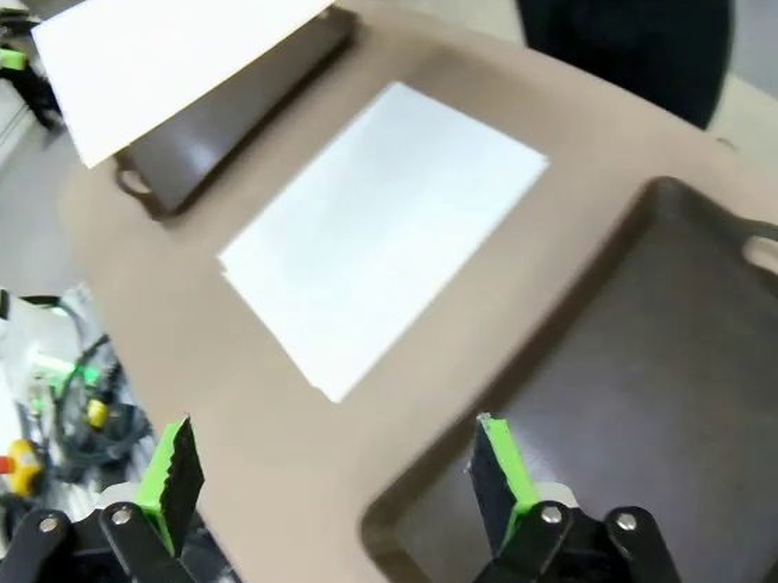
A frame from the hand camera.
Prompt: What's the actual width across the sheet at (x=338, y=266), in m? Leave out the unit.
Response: 0.301

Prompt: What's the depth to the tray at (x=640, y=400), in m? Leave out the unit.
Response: 0.318

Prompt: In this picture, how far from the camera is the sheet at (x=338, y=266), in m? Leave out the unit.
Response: 0.495

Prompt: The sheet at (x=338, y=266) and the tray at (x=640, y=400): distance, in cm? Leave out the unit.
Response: 30.2

